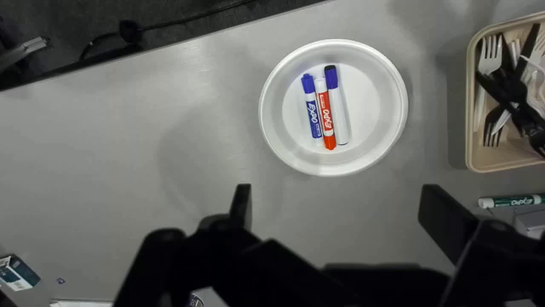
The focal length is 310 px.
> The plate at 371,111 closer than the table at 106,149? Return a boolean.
True
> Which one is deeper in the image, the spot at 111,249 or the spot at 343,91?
spot at 111,249
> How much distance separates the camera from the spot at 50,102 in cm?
53.4
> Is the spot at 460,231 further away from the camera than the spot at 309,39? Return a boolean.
False
